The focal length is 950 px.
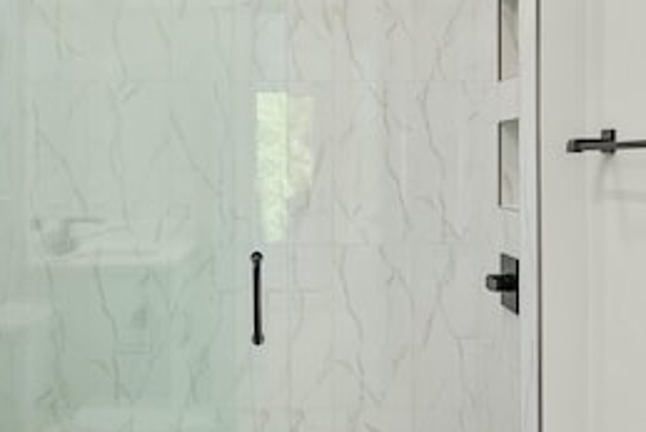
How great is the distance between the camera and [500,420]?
2.49 m

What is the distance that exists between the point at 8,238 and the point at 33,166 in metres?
0.17

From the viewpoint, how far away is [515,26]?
8.57ft

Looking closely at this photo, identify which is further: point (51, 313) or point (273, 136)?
point (273, 136)

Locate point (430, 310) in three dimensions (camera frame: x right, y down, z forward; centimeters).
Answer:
(33, 29, 298)

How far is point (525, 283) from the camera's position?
218 cm

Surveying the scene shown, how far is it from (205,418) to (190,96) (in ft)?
2.33

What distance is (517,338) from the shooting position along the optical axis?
2286 millimetres

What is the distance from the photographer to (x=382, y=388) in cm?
299

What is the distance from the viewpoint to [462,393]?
2.99m

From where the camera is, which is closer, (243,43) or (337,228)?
(243,43)

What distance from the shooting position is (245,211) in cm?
208

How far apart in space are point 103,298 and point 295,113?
1.05 m

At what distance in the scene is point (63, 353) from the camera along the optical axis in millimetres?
2084

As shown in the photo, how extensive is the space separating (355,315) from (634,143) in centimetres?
143

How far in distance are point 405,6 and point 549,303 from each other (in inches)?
46.0

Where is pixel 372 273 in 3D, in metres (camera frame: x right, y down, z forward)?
(0.15, 0.18, 2.96)

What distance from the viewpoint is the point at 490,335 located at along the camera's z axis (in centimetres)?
281

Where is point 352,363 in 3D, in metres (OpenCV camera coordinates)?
(0.09, 0.45, 2.98)

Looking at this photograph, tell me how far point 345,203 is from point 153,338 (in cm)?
101
